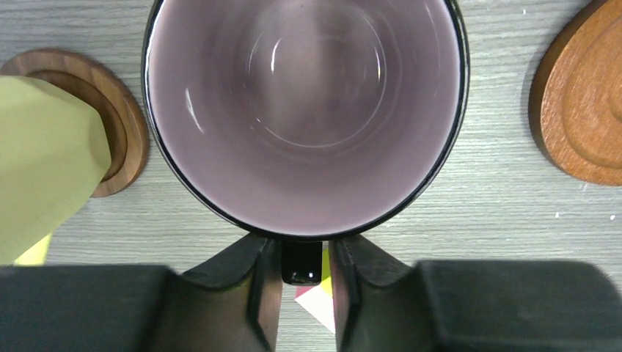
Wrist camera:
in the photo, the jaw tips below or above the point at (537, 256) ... above
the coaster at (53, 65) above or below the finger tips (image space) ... above
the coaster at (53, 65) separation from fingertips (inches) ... 6.3
